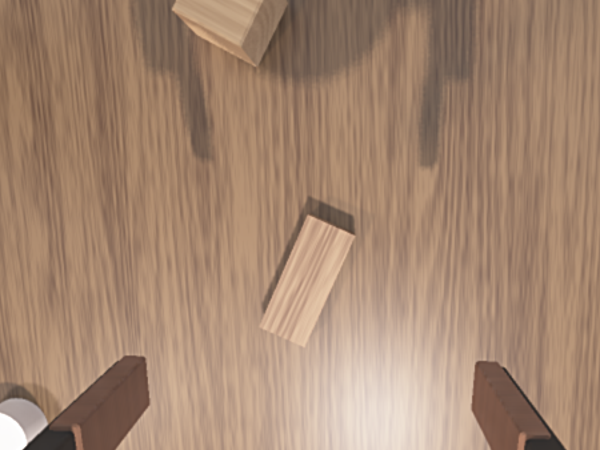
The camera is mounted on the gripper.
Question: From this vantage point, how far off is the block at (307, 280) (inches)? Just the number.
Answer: 10.1

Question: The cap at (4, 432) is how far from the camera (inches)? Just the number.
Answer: 11.2

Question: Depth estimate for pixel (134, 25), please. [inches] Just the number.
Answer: 11.0

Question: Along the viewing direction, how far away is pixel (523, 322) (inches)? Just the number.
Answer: 10.2

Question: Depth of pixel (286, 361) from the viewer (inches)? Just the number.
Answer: 11.0

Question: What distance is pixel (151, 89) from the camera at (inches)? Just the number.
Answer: 11.0

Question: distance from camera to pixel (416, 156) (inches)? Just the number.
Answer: 10.3

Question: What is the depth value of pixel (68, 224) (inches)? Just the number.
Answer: 11.5

